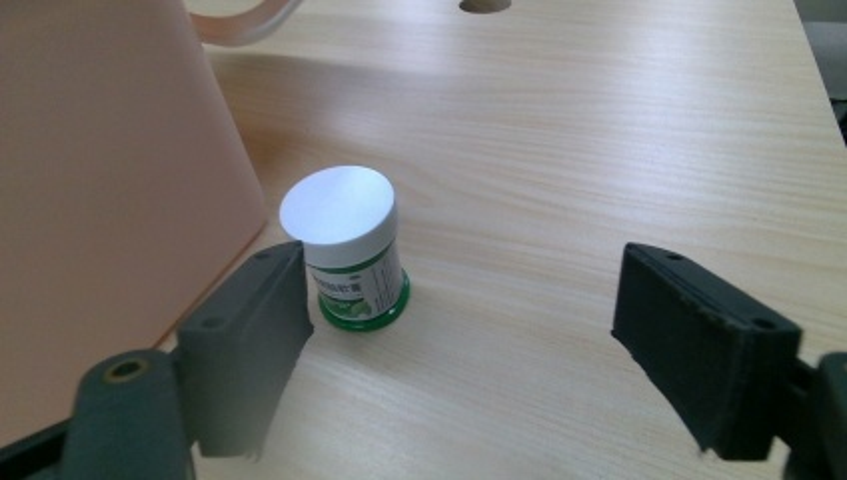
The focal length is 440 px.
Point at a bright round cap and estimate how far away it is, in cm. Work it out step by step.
Position in the image: (336, 209)
Edges: (284, 228), (393, 206)
Span in pixels = sqrt((393 - 284)^2 + (228 - 206)^2) = 111 px
Physical span ≈ 3.7 cm
Depth = focal length * physical span / span in pixels = 440 * 3.7 / 111 = 14.7 cm
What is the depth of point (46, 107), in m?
0.12
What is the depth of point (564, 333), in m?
0.17
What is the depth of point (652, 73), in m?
0.29
